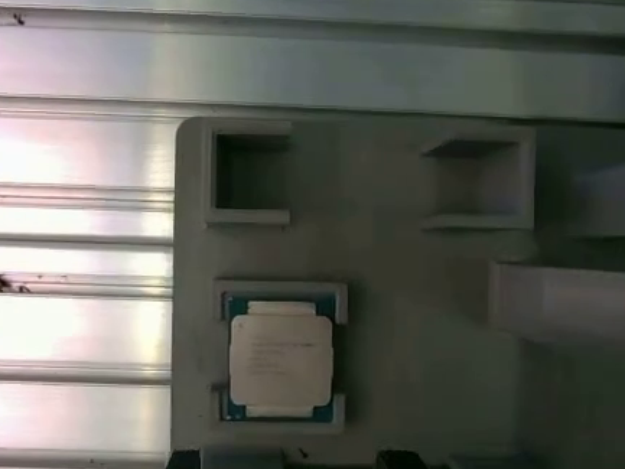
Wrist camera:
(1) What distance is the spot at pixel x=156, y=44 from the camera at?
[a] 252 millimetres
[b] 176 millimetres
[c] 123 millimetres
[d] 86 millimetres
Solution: a
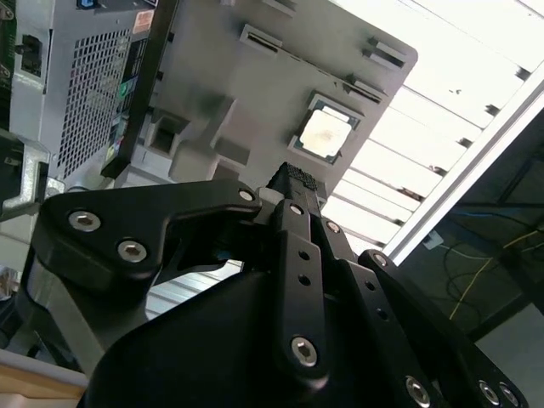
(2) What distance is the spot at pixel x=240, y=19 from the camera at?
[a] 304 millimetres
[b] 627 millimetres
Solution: a
